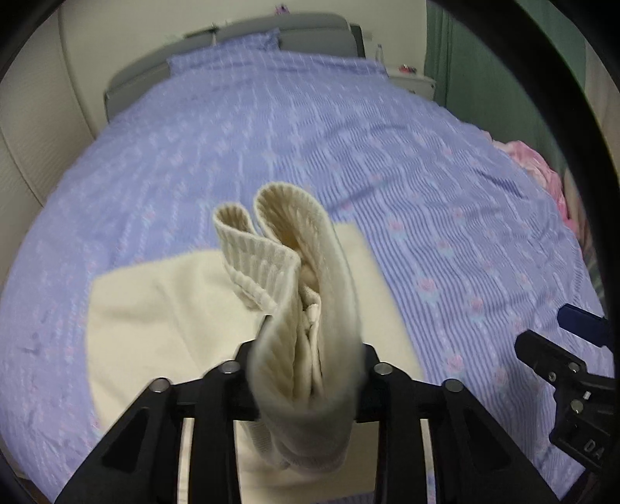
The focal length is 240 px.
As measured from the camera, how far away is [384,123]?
45.5 centimetres

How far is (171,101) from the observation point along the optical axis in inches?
31.46

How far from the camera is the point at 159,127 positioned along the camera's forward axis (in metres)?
0.60

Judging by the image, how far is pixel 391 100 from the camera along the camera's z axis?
564 millimetres

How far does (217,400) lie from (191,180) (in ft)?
1.35

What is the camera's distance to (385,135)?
1.391 feet

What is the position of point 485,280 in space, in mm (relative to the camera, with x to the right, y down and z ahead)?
(224, 22, 237)

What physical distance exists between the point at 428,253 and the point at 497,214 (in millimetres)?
183

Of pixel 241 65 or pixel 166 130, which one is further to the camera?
pixel 241 65

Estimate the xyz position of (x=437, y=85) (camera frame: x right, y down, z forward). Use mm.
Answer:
(985, -1337, 1216)

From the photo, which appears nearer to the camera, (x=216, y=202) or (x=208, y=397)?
(x=208, y=397)

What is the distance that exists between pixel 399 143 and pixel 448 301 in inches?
13.07

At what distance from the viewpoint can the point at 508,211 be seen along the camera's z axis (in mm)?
294

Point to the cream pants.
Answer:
[163,310]

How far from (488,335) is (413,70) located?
7.022 feet

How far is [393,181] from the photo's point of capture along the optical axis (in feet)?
1.11

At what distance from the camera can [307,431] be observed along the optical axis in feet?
0.21

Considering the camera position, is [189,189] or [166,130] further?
[166,130]
